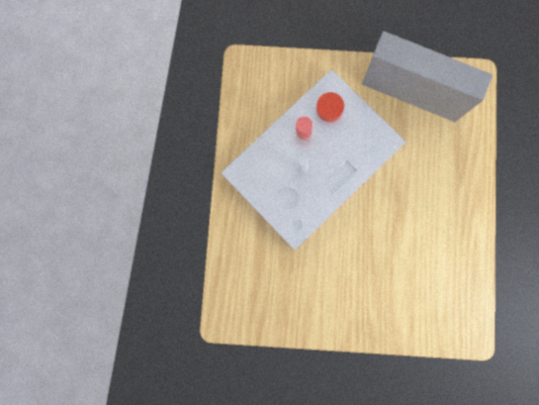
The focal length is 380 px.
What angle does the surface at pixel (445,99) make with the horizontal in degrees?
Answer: 90°
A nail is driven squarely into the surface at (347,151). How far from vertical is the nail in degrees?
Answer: 0°
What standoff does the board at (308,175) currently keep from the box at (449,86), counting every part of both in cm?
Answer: 1.9 cm
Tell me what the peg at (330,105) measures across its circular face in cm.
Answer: 3.4 cm
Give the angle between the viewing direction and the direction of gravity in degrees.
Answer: 7°
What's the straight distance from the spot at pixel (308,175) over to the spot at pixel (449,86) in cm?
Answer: 18.4 cm
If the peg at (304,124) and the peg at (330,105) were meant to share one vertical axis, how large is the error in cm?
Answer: 4.3 cm
